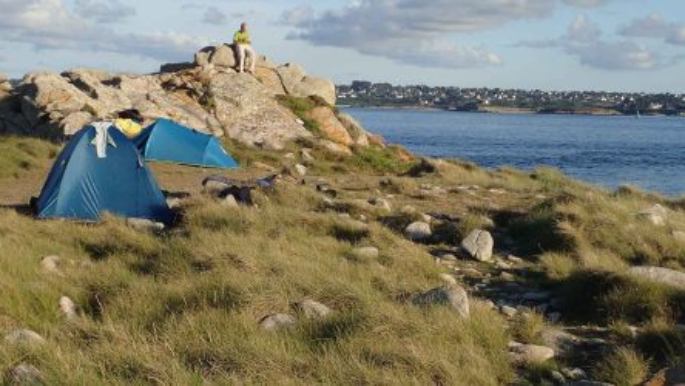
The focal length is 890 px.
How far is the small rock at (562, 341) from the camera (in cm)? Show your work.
Edge pixels: (540, 332), (573, 347)
Real size ≈ 29.5 cm
Apparent size = √((573 − 540)² + (347 − 332)²) = 36 px
Distance from the camera = focal length × real size / apparent size = 890 × 29.5 / 36 = 729.3 cm
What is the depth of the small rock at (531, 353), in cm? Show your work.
Edge pixels: (508, 349), (555, 355)
Real size ≈ 36.0 cm
Apparent size = √((555 − 508)² + (355 − 349)²) = 47 px
Distance from the camera = focal length × real size / apparent size = 890 × 36.0 / 47 = 681.7 cm
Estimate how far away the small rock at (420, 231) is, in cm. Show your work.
Edge pixels: (404, 231), (432, 231)
Real size ≈ 39.4 cm
Apparent size = 432 − 404 = 28 px
Distance from the camera = focal length × real size / apparent size = 890 × 39.4 / 28 = 1252.4 cm
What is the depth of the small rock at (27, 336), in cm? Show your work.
Edge pixels: (4, 338), (45, 339)
Real size ≈ 27.9 cm
Apparent size = √((45 − 4)² + (339 − 338)²) = 41 px
Distance from the camera = focal length × real size / apparent size = 890 × 27.9 / 41 = 605.6 cm
